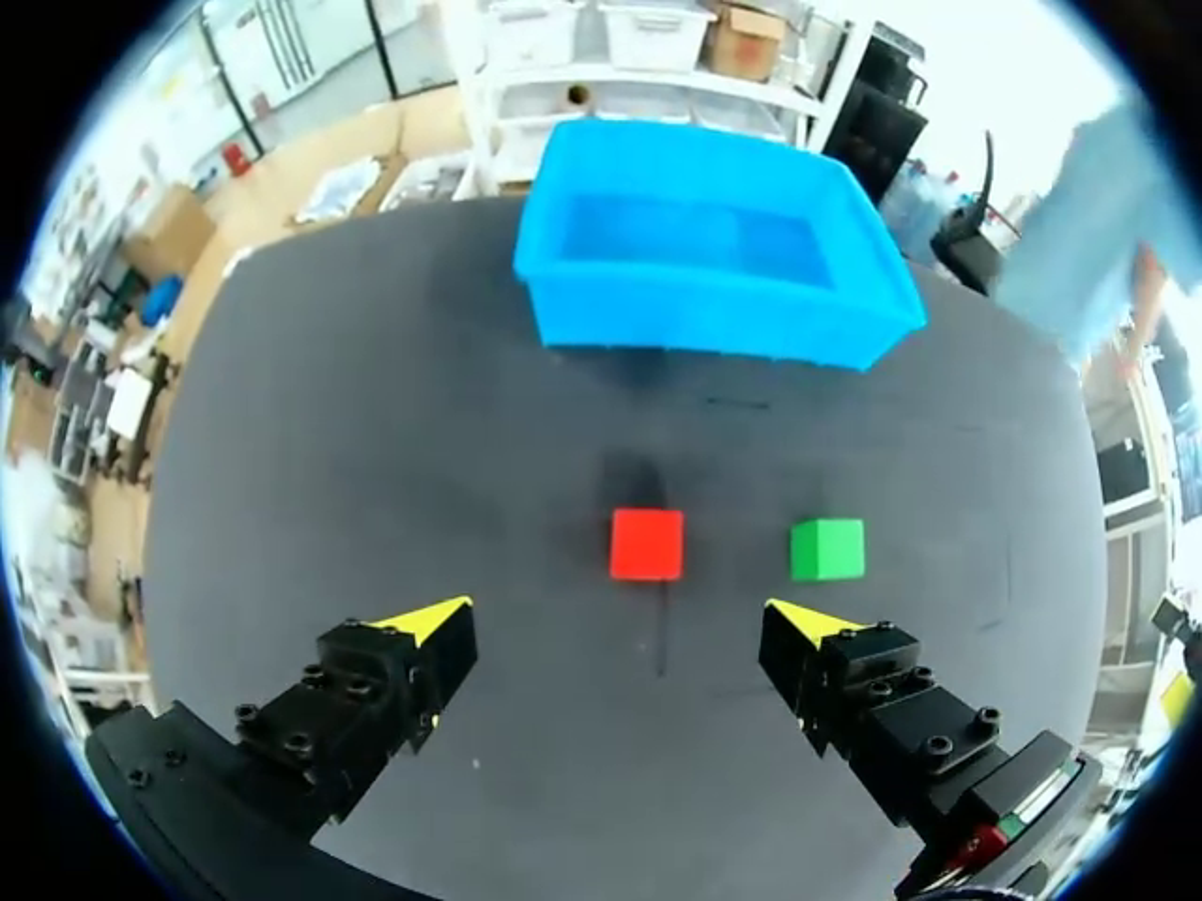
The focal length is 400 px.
**To get to the green cube located at (827,549), must the red cube located at (645,545) move right or left in the picture?**
right

**Does the red cube located at (645,545) have a width above 2 cm? Answer yes or no.**
yes

